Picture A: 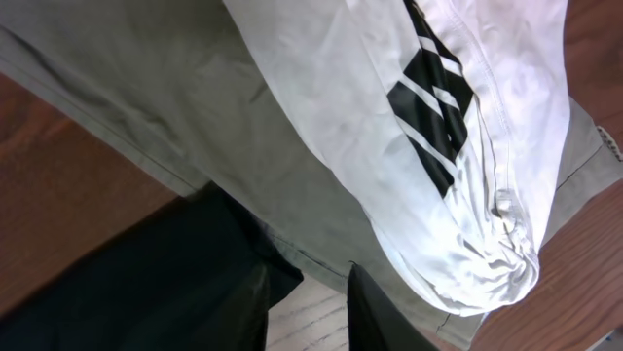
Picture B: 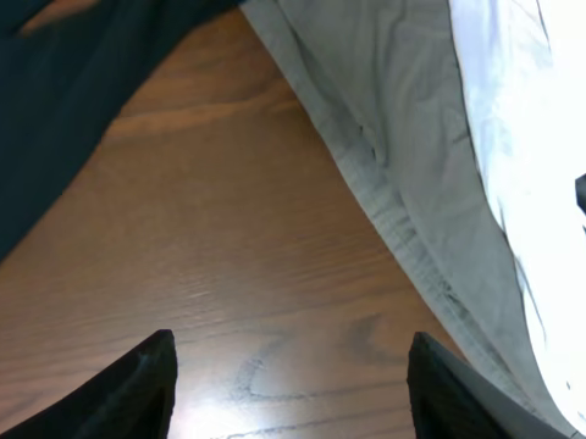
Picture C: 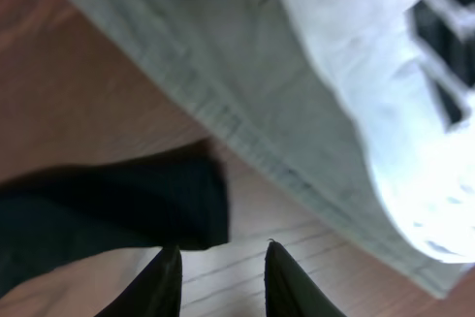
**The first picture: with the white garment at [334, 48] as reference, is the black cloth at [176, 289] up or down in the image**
down

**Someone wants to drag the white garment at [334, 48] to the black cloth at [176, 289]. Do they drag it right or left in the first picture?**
left

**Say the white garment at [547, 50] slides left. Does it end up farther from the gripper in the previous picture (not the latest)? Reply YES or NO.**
NO

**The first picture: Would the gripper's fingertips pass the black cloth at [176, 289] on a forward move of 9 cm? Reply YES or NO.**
NO

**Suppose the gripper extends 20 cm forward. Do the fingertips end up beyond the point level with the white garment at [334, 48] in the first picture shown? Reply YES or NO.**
YES

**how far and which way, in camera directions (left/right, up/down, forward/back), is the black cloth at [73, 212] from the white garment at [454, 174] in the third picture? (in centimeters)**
29.5 cm to the left, 3.3 cm down, 2.4 cm forward

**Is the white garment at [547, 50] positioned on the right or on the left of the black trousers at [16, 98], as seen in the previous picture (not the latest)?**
right

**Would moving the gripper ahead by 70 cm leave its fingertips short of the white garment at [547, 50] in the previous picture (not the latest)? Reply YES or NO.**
NO

